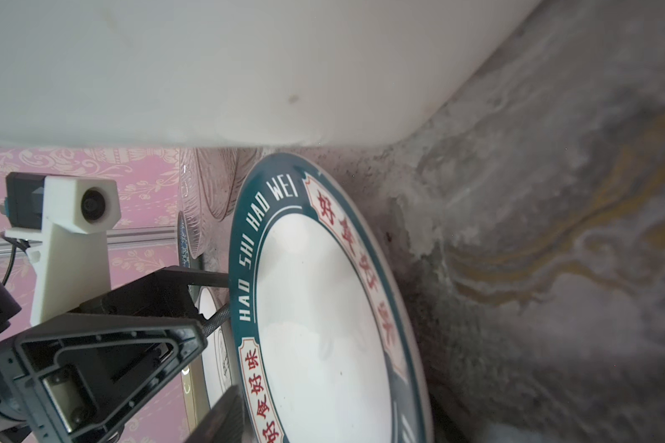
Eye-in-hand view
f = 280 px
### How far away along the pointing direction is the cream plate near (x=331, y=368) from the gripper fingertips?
roughly 2.8 cm

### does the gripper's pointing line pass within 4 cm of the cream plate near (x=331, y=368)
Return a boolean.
true

